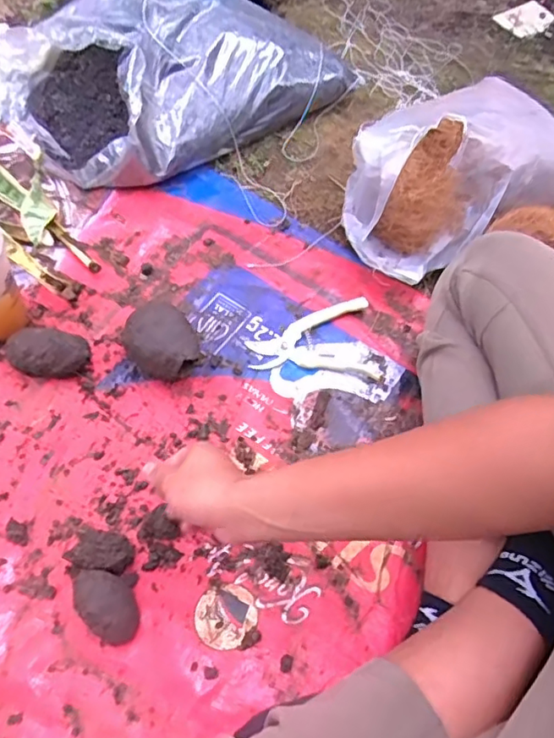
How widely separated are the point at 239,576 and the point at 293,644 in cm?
8.3

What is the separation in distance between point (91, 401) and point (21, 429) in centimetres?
7.6

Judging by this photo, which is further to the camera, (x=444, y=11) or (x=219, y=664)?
(x=444, y=11)

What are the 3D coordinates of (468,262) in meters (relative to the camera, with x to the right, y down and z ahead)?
(0.194, -0.107, 0.567)

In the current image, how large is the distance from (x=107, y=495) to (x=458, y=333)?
39.5 centimetres

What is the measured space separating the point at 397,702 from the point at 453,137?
626mm

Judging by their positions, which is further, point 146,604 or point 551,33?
point 551,33

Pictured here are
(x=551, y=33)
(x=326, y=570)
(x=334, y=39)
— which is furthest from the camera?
(x=551, y=33)

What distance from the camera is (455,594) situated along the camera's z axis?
1.645ft

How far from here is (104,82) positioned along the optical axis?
832 millimetres

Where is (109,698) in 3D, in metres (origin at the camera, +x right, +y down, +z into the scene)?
(-0.150, 0.298, 0.517)

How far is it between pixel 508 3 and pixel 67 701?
144.0 centimetres

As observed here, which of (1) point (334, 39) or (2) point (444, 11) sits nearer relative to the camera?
(1) point (334, 39)

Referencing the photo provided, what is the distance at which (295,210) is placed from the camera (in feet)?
2.635

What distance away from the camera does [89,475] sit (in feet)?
2.022

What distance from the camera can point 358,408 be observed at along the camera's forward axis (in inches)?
25.94

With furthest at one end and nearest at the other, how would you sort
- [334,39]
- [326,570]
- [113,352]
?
[334,39], [113,352], [326,570]

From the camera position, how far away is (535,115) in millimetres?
732

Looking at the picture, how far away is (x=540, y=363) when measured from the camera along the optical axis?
496 mm

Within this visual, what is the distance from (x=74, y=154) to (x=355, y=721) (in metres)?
0.755

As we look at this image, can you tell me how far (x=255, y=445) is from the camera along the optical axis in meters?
0.631

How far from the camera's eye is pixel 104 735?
1.651ft

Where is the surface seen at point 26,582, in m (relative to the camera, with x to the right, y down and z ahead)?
(-0.239, 0.207, 0.566)
